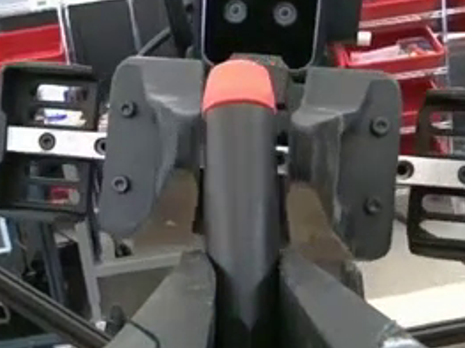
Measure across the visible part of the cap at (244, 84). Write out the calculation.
Physical size ≈ 1.3 cm
Edge pixels: (206, 86), (271, 83)
Size in the image = √((271 - 206)² + (86 - 83)²) = 65 px
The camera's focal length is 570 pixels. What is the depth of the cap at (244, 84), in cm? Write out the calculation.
Distance from the camera = focal length · physical size / size in the image = 570 · 1.3 / 65 = 11.4 cm
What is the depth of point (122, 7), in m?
3.79
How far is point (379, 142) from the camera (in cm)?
17.3
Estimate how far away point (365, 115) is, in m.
0.17
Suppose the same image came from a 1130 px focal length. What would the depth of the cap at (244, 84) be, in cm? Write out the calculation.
Distance from the camera = focal length · physical size / size in the image = 1130 · 1.3 / 65 = 22.6 cm
